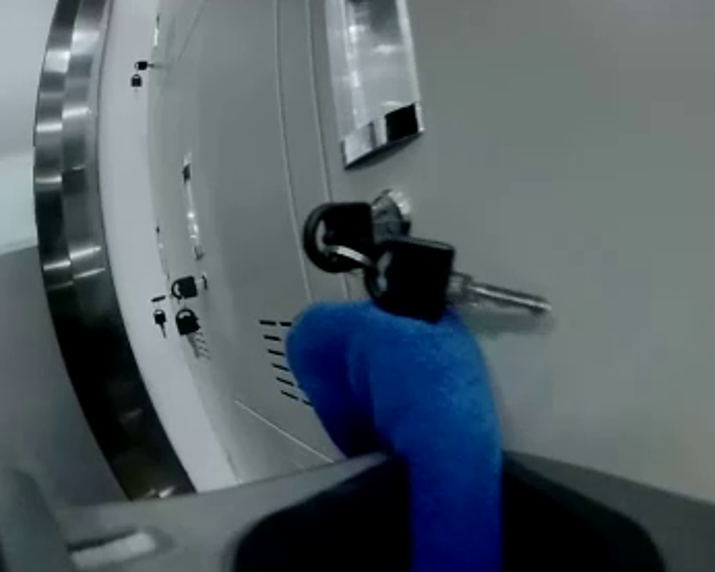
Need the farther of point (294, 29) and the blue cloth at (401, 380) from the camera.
Point (294, 29).

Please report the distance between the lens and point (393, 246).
10.2 cm.

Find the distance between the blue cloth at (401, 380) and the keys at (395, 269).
3.6 cm.

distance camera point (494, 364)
9.4 cm.

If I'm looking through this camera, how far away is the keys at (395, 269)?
10.3 cm.

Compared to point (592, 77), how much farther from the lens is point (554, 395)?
2.6 cm.

